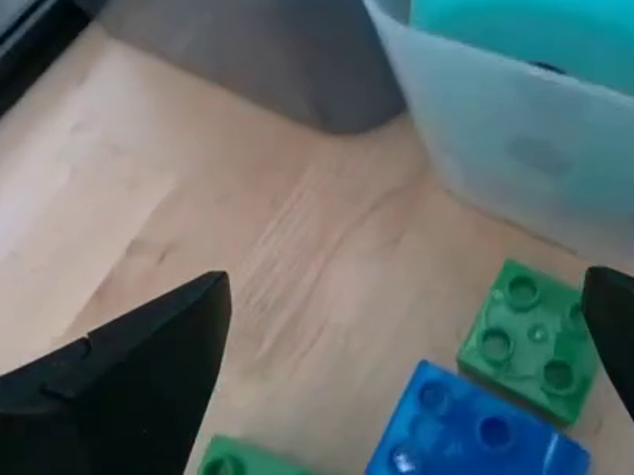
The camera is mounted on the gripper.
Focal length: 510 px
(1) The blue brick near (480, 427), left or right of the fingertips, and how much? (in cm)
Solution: right by 2.0 cm
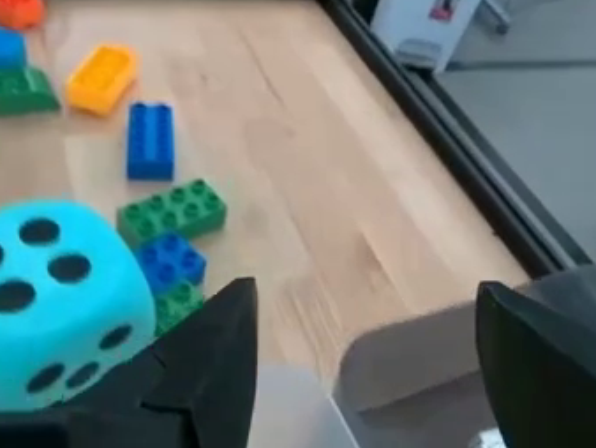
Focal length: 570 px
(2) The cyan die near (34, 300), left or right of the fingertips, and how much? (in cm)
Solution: left by 12.7 cm
